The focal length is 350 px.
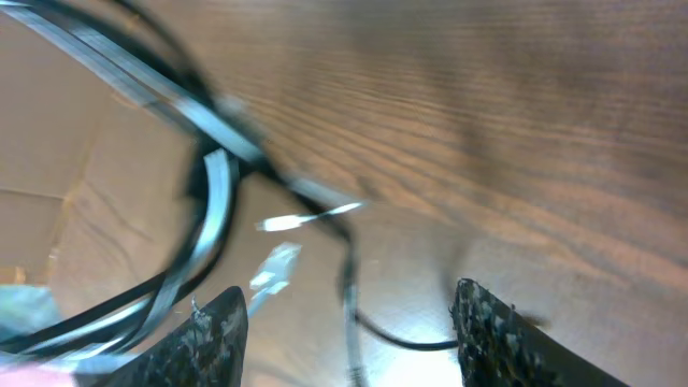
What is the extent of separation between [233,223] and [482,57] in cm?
32.0

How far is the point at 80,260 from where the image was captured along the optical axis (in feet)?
2.310

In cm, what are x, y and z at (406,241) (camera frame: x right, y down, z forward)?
(5.4, 4.1, 28.6)

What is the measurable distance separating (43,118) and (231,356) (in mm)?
915

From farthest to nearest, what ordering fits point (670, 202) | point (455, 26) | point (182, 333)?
point (455, 26), point (670, 202), point (182, 333)

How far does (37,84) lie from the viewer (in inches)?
28.11

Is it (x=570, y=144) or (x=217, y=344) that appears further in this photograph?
(x=570, y=144)

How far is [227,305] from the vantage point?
0.265 ft

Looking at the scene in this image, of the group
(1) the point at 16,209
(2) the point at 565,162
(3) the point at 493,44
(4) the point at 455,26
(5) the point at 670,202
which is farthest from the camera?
(1) the point at 16,209

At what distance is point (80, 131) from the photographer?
0.791 m

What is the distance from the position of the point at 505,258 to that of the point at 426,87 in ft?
0.511

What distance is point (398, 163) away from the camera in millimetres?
305

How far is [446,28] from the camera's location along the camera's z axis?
0.302m

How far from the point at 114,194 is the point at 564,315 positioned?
2.391ft

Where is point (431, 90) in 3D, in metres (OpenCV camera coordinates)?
(0.078, -0.087, 0.300)

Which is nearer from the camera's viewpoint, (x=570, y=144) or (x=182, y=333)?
(x=182, y=333)

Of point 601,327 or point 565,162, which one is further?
point 565,162

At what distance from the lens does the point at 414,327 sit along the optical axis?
0.268m

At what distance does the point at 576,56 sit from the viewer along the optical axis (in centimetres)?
23.8

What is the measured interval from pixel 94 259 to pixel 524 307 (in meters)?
0.736

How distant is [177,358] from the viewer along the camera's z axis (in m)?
0.061

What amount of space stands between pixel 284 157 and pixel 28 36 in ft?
2.219

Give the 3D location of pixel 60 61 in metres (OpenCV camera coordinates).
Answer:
(-0.591, -0.274, 0.729)
